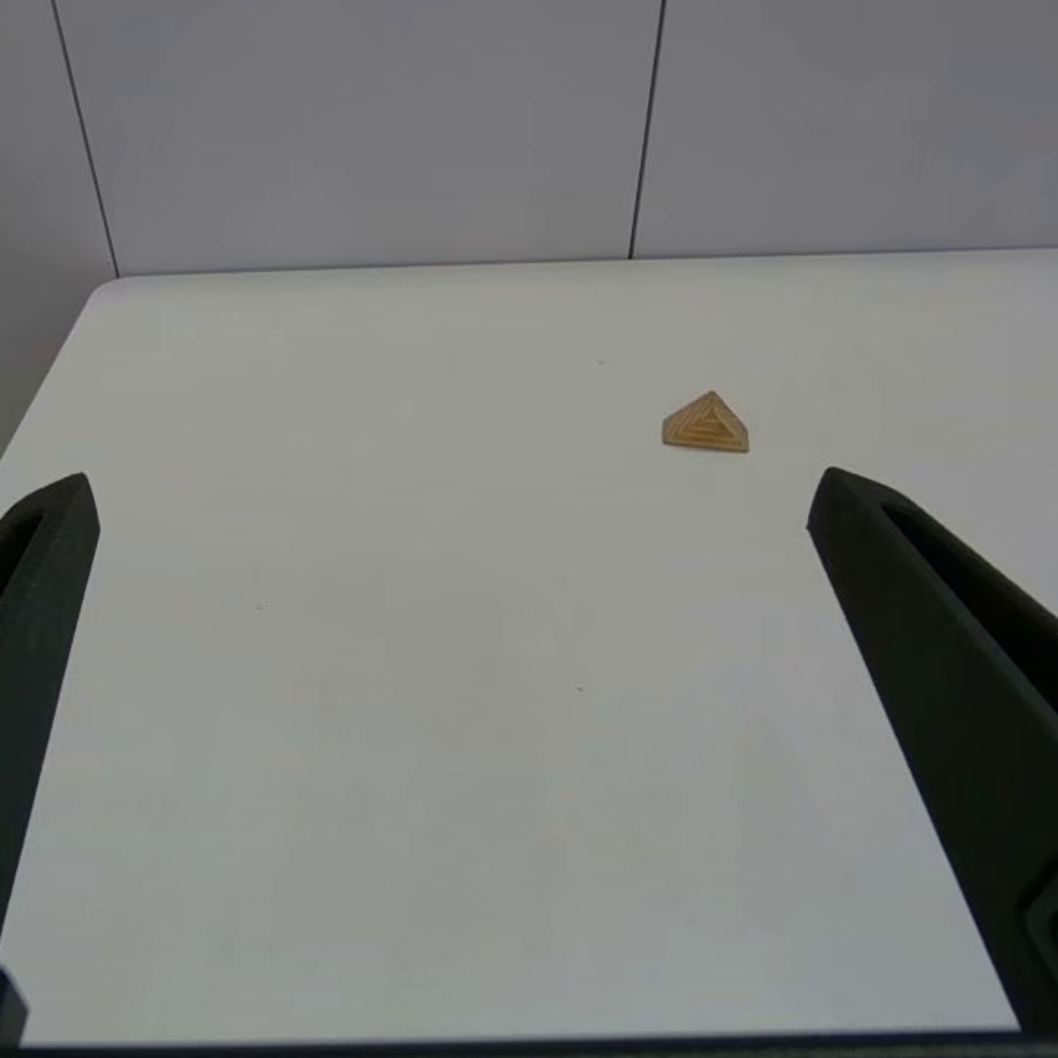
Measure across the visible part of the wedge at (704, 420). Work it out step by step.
Actual size ≈ 4.3 cm
Opposite edges: (667, 417), (744, 424)
Size in pixels = √((744 - 667)² + (424 - 417)²) = 77 px
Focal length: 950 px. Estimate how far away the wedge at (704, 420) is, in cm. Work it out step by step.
Distance = focal length · actual size / size in pixels = 950 · 4.3 / 77 = 53.1 cm
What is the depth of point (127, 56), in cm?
62.4
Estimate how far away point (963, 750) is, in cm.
8.9
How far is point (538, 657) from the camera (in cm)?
42.6
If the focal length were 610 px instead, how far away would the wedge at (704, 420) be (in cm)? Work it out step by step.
Distance = focal length · actual size / size in pixels = 610 · 4.3 / 77 = 34.1 cm
